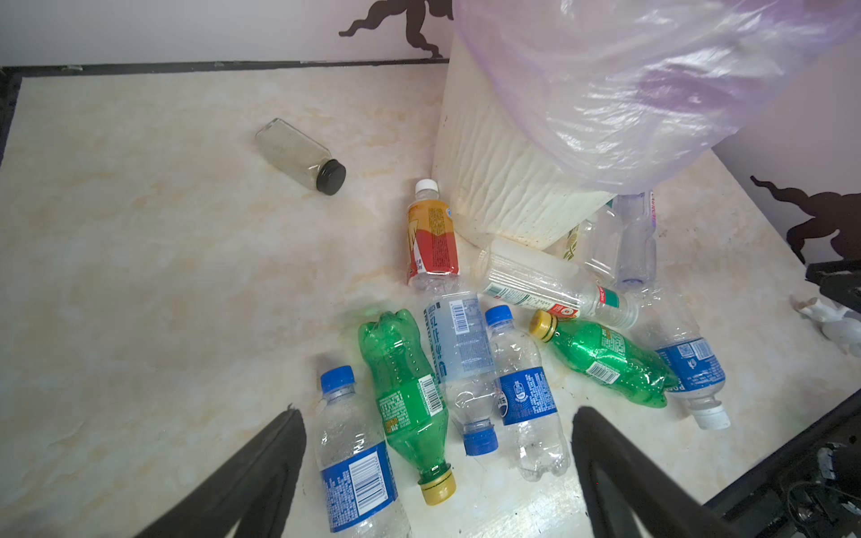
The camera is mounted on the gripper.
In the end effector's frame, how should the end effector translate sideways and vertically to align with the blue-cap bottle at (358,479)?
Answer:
The gripper should go 6.0 cm to the left and 16.2 cm down.
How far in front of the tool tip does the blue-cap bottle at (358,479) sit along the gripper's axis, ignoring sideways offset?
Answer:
Looks like 7.4 cm.
